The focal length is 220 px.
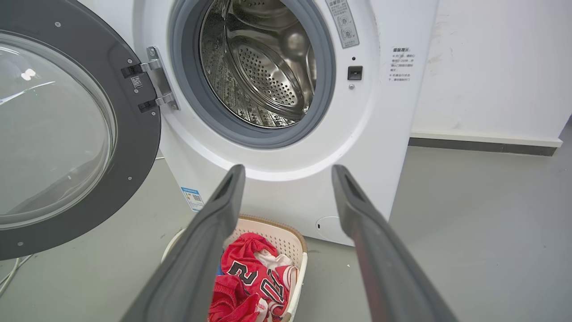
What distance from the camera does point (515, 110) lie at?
78.5 centimetres

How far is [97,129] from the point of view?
405 mm

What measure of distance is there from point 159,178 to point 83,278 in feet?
1.572

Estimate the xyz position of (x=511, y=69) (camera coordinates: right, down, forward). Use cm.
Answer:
(79.3, -31.2, 72.4)

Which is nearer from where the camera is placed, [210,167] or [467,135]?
[210,167]

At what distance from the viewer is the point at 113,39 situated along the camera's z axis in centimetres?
39.1

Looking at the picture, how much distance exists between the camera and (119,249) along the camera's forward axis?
715 mm

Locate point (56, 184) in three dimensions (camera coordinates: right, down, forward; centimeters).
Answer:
(-41.5, 4.6, 38.5)

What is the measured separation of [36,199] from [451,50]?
1.189 m

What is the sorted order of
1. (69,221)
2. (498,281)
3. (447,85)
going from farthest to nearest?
(447,85) > (498,281) > (69,221)

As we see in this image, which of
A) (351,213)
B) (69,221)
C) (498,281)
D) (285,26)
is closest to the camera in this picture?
(351,213)

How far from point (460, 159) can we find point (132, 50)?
114.6 cm

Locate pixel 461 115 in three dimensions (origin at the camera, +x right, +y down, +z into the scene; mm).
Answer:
(709, -173, 856)

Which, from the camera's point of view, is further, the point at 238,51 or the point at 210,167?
the point at 238,51

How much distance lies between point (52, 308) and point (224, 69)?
89.0cm

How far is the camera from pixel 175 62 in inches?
18.10

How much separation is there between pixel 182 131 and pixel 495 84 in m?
1.068

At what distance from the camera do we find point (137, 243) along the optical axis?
727mm

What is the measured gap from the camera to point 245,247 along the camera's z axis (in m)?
0.561

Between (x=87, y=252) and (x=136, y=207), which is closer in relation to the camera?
(x=87, y=252)

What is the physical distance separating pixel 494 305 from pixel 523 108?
734mm

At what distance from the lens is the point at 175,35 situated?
424mm

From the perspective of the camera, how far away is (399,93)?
336mm
